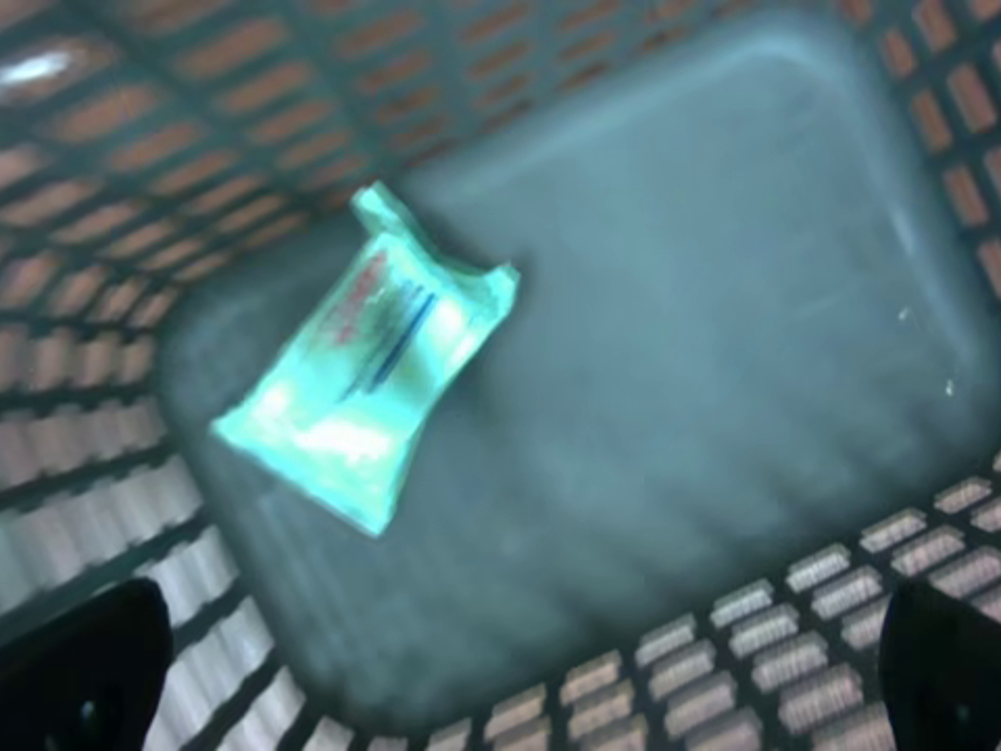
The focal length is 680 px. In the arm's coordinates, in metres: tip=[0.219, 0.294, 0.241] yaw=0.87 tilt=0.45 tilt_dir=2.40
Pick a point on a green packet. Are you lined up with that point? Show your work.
Green packet: at (328, 418)
Where the gripper would land: (503, 445)
Offset right in the image ≈ -0.075 m
Offset up in the image ≈ 0.014 m
Image right, in the arm's axes = (cos(yaw), sin(yaw)) = (cos(0.87), sin(0.87)) = (0.645, 0.764)
Image up, in the arm's axes = (-sin(yaw), cos(yaw)) = (-0.764, 0.645)
Move = offset right × image right + offset up × image up = -0.075 × (0.645, 0.764) + 0.014 × (-0.764, 0.645) = (-0.059, -0.048) m
New position = tip + move = (0.219, 0.294) + (-0.059, -0.048) = (0.160, 0.246) m
Length of the move = √((-0.059)² + (-0.048)²) = 0.076 m
Lined up (within 0.02 m)? 0.076 ≥ 0.02, so no
